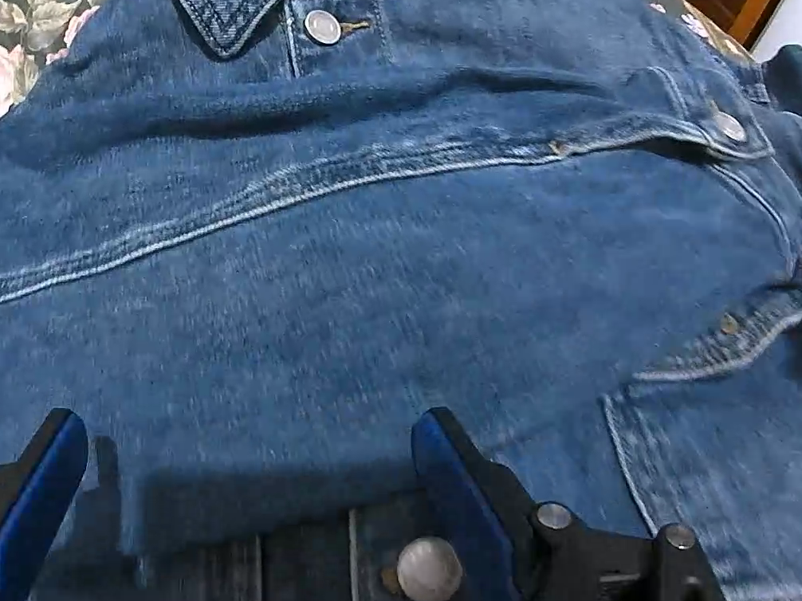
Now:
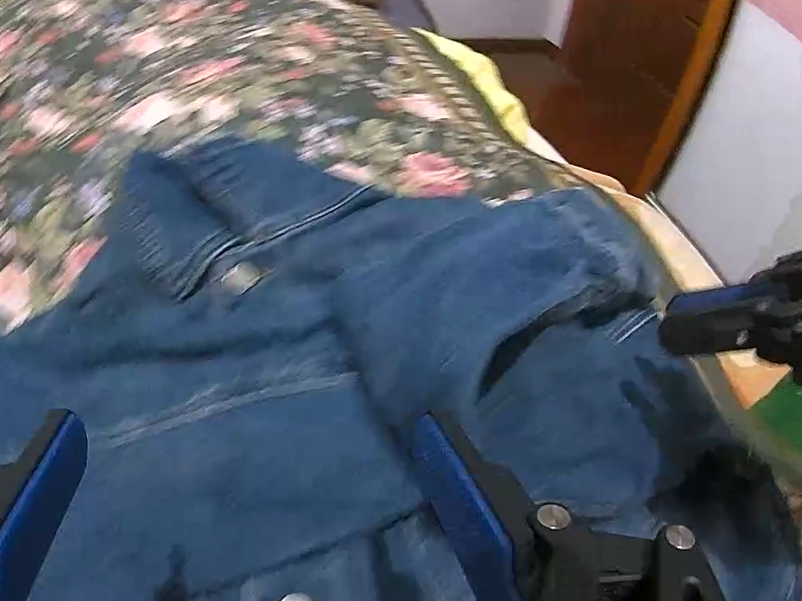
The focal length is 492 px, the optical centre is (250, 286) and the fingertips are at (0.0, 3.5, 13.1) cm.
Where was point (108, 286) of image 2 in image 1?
[118, 43]
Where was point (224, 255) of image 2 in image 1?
out of view
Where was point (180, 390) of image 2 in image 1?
[227, 179]
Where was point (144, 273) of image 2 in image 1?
[175, 18]
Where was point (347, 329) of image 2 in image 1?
[487, 97]
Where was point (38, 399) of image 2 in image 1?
[6, 209]
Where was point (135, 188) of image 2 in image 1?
out of view
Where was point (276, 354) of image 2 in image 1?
[380, 126]
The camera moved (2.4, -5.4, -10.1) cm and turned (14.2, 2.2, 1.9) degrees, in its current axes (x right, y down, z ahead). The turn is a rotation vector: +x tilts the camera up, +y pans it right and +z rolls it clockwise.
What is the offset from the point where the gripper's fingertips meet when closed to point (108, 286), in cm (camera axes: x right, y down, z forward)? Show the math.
Same point in image 1: (118, 43)
Lens distortion: too large to triangulate
Depth by eye ≈ 30.4 cm
Right of the camera ≈ -9.0 cm
Down from the camera ≈ 0.0 cm
From the fingertips = (right, down, depth) − fingertips = (-9.0, 0.0, 30.4) − (0.0, 3.5, 13.1) = (-9.0, -3.5, 17.3) cm
Would closing now pinch that exact spot? no
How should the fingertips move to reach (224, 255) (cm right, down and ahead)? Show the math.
Same point in image 1: out of view, so can't triangulate
Depth by eye ≈ 30.2 cm
Right of the camera = (x − centre x) × depth / focal length = (224 − 250) × 30.2 / 492 = -1.6 cm
Down from the camera = (y − centre y) × depth / focal length = (255 − 286) × 30.2 / 492 = -1.9 cm
From the fingertips = (right, down, depth) − fingertips = (-1.6, -1.9, 30.2) − (0.0, 3.5, 13.1) = (-1.6, -5.4, 17.1) cm
Would closing now pinch that exact spot? no
